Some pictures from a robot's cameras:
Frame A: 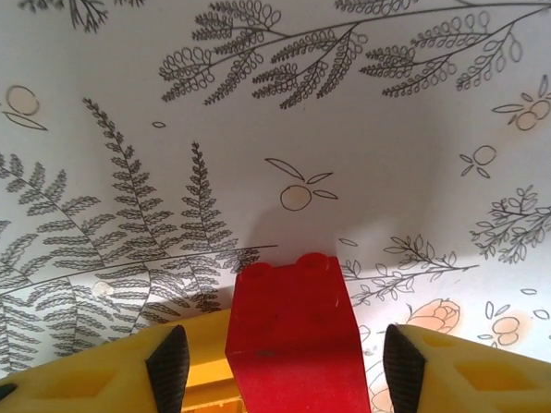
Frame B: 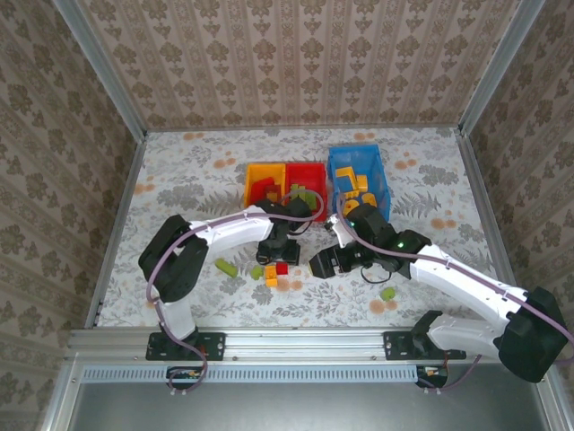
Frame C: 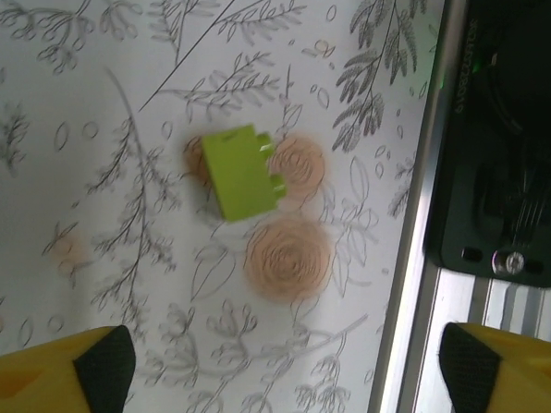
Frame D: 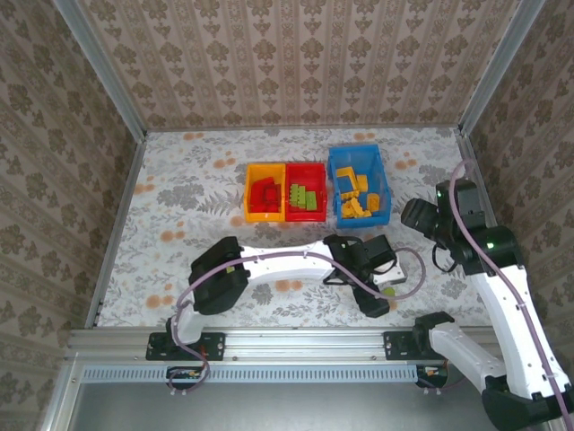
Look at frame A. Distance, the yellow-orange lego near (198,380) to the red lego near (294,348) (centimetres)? Roughly 3.8 cm in a straight line.
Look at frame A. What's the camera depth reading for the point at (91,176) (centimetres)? Its depth is about 9.8 cm.
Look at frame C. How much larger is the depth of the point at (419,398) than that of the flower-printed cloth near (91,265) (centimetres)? The gap is 2.4 cm.
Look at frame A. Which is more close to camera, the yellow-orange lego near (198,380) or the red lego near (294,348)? The red lego, I think.
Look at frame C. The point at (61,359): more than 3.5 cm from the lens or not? Yes.
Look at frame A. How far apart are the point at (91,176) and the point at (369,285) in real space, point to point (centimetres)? 8.8 cm or so.
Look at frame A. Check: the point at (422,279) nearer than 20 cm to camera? Yes.
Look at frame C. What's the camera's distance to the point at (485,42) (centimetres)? About 16.8 cm.
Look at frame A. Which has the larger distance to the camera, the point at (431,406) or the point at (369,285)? The point at (369,285) is the farther one.
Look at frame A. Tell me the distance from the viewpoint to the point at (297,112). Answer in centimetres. The camera is 9.1 cm from the point at (297,112).
